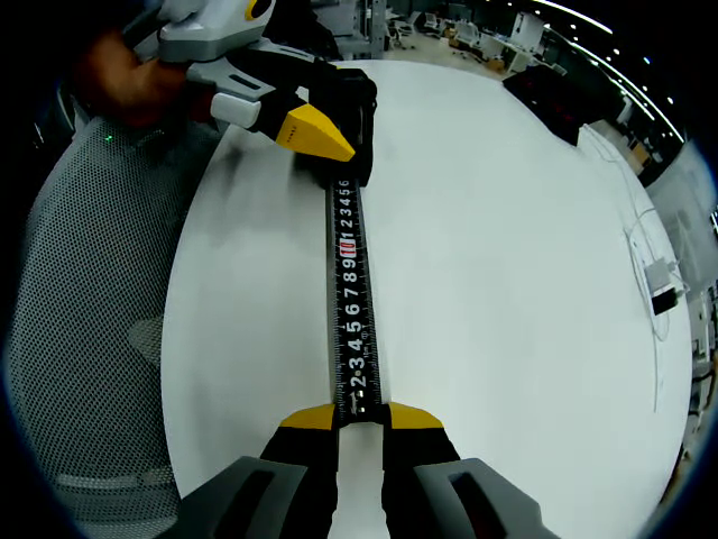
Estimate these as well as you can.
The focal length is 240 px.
Out of the spot at <254, 268> and the spot at <352, 421>, which one is the farther away? Answer in a sentence.
That's the spot at <254, 268>.
I want the one farther from the camera, the spot at <497, 216> or the spot at <235, 426>. Answer in a sentence.
My answer is the spot at <497, 216>.
The spot at <494, 437> closer than 27 centimetres to the lens?
yes
Find the distance between the spot at <168, 339> and the spot at <341, 156>. Report lengths in cm. Tell me briefly.
Roughly 18.6 centimetres in a straight line.
